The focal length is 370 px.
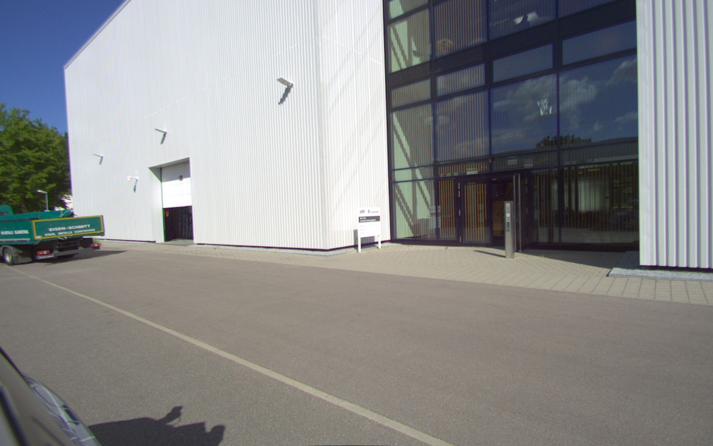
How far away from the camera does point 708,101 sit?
255 inches

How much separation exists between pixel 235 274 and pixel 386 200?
748cm

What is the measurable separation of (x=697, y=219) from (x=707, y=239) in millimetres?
371

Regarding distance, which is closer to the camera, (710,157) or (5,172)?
(710,157)

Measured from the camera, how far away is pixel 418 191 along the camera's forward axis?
57.0 feet

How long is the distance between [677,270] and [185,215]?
999 inches

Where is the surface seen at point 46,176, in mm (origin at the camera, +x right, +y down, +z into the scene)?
(-34709, -4996, 42244)

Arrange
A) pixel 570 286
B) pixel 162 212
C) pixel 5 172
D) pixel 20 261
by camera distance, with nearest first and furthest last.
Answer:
pixel 570 286
pixel 20 261
pixel 162 212
pixel 5 172

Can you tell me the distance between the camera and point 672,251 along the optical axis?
6862 millimetres

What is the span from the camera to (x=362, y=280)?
798 cm

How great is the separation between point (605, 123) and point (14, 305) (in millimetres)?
14873

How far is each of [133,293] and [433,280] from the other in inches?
249

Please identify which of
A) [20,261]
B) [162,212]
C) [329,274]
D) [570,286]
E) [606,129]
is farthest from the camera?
[162,212]

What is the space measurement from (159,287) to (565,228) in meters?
11.4

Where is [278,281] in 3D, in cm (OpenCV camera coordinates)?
(-166, 132, 844)

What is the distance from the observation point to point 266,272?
9.66 meters

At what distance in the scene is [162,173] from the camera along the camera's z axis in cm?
2224

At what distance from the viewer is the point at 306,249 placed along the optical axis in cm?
1338

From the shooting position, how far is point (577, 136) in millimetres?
11106

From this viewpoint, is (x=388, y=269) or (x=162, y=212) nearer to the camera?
(x=388, y=269)

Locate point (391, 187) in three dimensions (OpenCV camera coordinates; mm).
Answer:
(1660, -1380, 15331)

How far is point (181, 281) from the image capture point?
9.14 metres

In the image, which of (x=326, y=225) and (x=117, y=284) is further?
(x=326, y=225)
